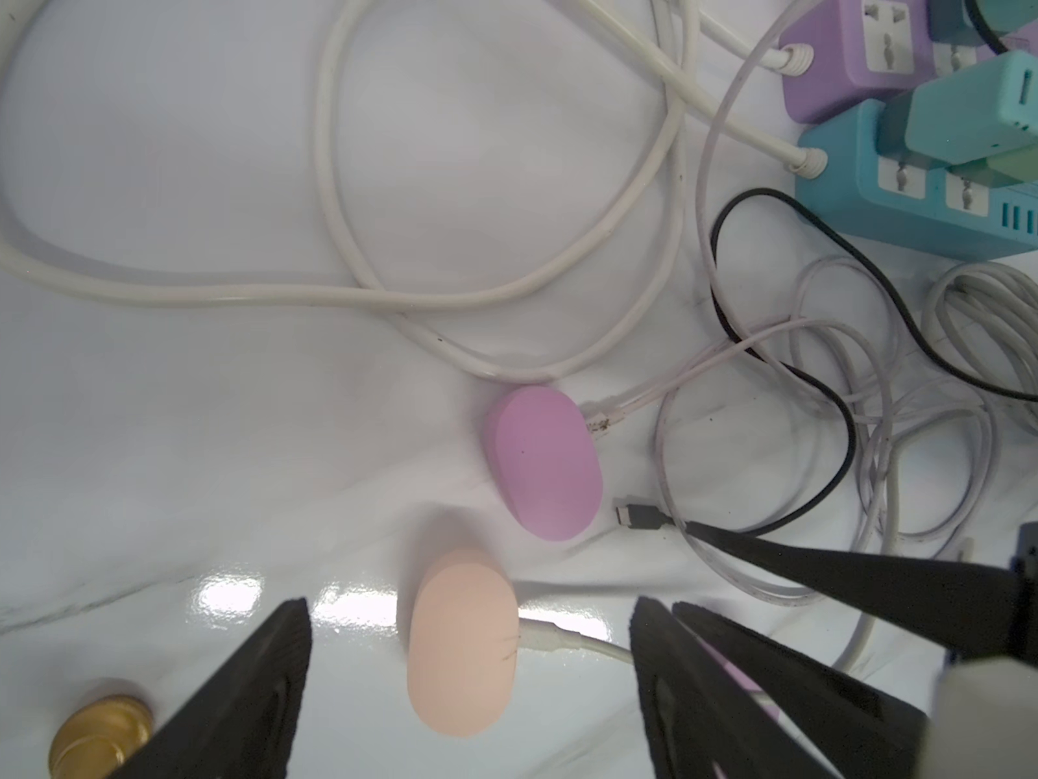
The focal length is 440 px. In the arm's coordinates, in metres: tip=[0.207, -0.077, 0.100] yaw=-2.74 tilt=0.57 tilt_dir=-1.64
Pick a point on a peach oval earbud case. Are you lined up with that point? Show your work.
Peach oval earbud case: pixel (458, 648)
Spot straight below the gripper: (413, 516)
Offset right in the picture ≈ 0.013 m
Offset up in the picture ≈ -0.039 m
Picture right, in the arm's axes = (cos(yaw), sin(yaw)) = (cos(-2.74), sin(-2.74)) = (-0.920, -0.391)
Picture up, in the arm's axes = (-sin(yaw), cos(yaw)) = (0.391, -0.920)
Move = offset right · picture right + offset up · picture up = 0.013 · (-0.920, -0.391) + (-0.039) · (0.391, -0.920) = (-0.027, 0.031) m
Target = tip + move = (0.207, -0.077) + (-0.027, 0.031) = (0.180, -0.046) m
Length of the move = √((-0.027)² + 0.031²) = 0.041 m
Lined up (within 0.02 m)? 0.041 ≥ 0.02, so no
